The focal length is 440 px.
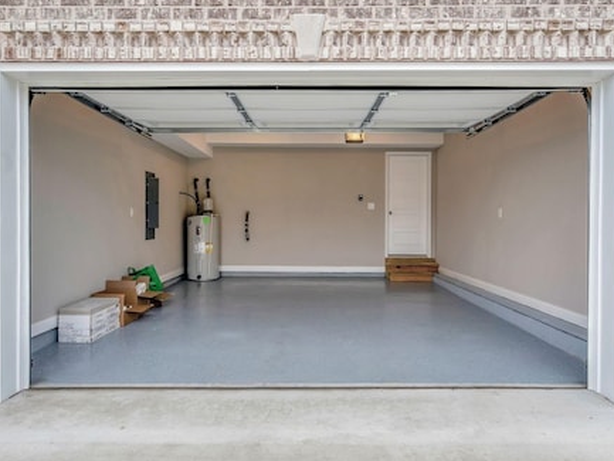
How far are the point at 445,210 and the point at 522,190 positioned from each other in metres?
3.02

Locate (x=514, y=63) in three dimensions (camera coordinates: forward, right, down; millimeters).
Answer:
(2785, 1320, -1066)

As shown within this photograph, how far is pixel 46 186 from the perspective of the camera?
14.0ft

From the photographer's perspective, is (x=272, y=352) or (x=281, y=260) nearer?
(x=272, y=352)

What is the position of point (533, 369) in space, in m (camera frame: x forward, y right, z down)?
(3.50, 1.80, 1.10)

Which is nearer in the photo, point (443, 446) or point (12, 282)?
point (443, 446)

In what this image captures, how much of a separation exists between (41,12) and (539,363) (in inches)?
175

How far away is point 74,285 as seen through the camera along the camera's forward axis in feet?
15.7

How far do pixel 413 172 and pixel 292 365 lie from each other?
636 cm

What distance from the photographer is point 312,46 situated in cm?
276

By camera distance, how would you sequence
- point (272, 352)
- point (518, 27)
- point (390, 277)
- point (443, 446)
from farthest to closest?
1. point (390, 277)
2. point (272, 352)
3. point (518, 27)
4. point (443, 446)

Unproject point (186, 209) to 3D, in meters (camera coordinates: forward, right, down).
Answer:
(9.00, -2.43, -0.43)

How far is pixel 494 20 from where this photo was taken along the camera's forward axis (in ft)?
9.04

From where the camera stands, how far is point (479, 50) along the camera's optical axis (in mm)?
2771

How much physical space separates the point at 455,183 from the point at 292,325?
14.0 ft

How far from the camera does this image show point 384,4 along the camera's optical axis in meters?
2.78

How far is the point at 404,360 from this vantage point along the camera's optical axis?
12.3ft

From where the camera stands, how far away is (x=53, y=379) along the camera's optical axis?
10.9 ft

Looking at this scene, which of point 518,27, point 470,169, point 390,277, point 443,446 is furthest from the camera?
point 390,277

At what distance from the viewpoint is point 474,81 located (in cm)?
305

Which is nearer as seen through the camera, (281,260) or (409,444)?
(409,444)

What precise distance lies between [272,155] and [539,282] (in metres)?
5.82

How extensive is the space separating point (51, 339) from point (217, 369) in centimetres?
192
